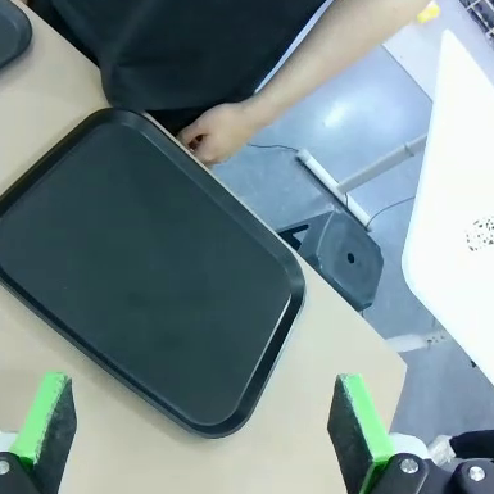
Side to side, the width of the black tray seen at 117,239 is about 34 centimetres.
